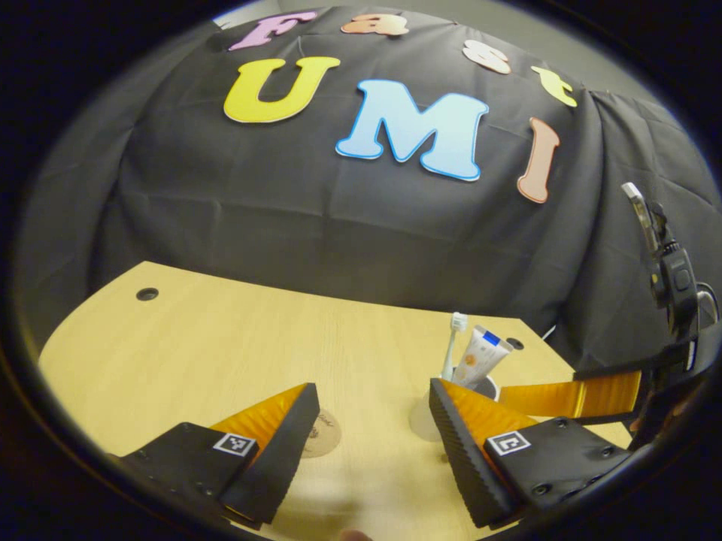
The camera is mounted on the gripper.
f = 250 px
[INFO] camera range to the surface at column 229, row 307: 45 cm
[INFO] measured depth of the surface at column 301, row 197: 65 cm
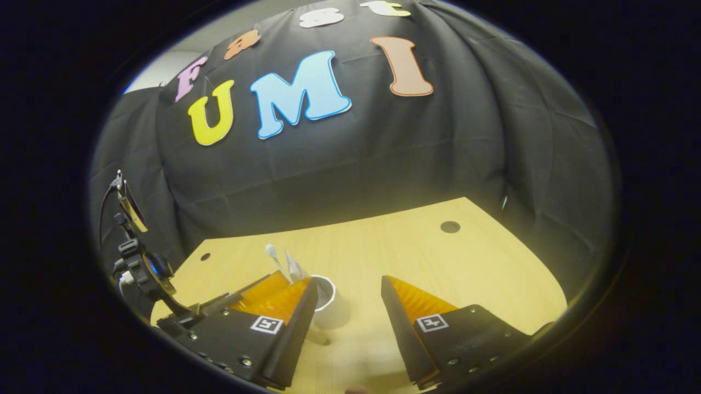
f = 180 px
[INFO] camera range to the surface at column 484, row 158: 47 cm
[INFO] measured depth of the surface at column 282, row 105: 45 cm
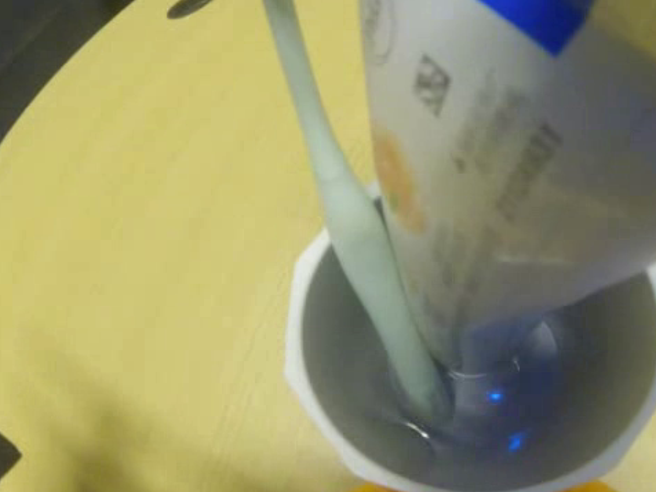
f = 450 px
[INFO] camera range to the surface at column 270, row 228: 21 cm
[INFO] measured depth of the surface at column 195, row 316: 20 cm
